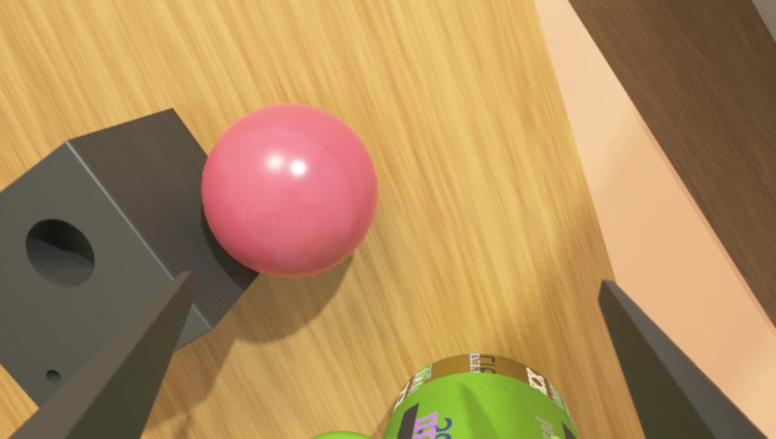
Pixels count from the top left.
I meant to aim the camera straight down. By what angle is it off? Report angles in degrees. 21
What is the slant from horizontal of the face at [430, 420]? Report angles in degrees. 87
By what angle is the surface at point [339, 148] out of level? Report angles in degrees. 65
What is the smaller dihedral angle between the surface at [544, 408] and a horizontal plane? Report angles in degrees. 86
